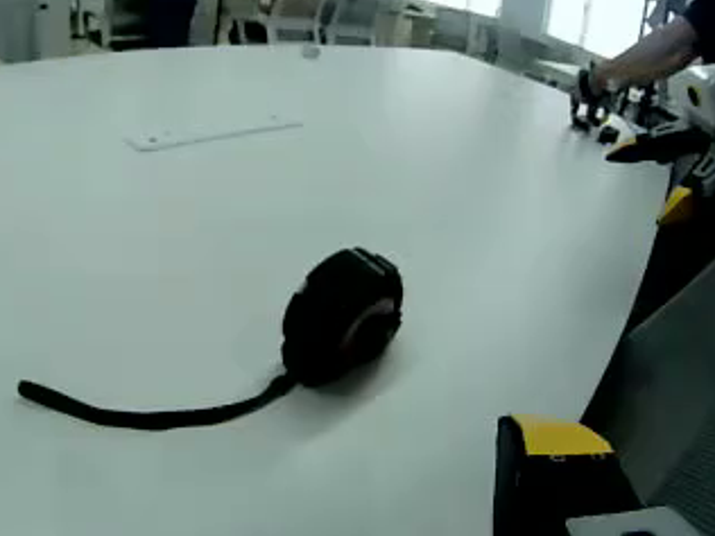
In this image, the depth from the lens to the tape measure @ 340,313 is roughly 11.4 inches.
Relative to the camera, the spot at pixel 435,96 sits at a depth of 46.3 inches.
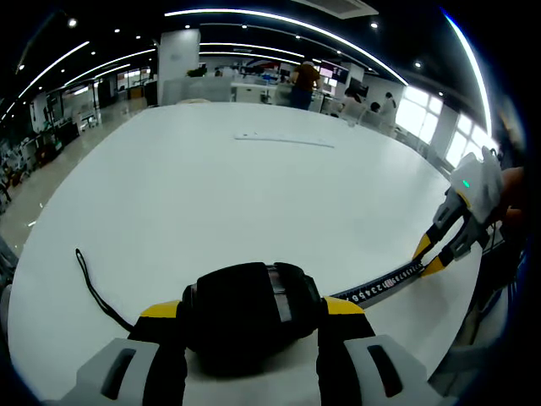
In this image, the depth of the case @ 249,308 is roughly 2.7 inches.
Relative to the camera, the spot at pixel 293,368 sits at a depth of 4.2 inches.
